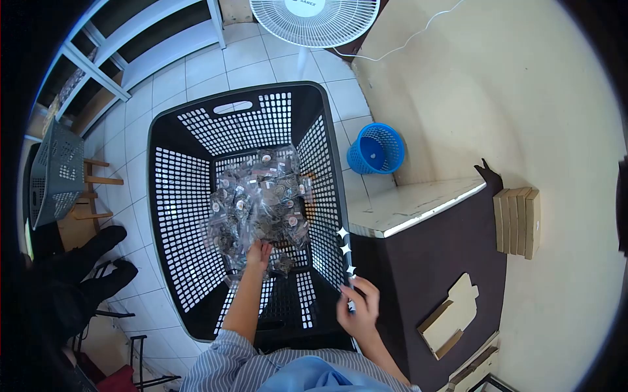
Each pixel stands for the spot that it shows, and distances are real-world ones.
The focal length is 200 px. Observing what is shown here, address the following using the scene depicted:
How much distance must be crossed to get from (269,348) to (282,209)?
410mm

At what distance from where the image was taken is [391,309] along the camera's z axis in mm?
447

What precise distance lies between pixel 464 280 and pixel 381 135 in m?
0.829

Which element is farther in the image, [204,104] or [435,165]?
[435,165]

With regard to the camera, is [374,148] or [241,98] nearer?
[241,98]

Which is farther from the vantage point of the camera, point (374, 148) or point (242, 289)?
point (374, 148)

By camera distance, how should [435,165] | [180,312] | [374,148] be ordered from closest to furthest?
1. [180,312]
2. [435,165]
3. [374,148]

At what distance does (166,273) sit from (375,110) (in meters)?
1.320

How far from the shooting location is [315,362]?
199mm

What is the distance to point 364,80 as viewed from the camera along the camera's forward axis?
1126 mm

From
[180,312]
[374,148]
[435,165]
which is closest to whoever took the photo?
[180,312]

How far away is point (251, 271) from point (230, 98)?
401 millimetres

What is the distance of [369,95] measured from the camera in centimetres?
114.7

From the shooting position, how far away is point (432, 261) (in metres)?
0.438

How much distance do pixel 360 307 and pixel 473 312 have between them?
1.836 feet

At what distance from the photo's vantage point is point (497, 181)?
0.504m

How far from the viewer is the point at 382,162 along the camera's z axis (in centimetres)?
118.0

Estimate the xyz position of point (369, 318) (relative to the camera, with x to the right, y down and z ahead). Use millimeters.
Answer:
(72, 183, 289)

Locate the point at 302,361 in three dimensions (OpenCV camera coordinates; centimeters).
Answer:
(-3.0, 20.4, 20.5)

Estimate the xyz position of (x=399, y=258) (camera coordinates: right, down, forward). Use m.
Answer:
(0.164, 0.115, 0.412)

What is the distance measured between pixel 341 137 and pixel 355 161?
0.820 feet

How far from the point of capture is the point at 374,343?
302 mm

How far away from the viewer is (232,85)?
1.043 metres
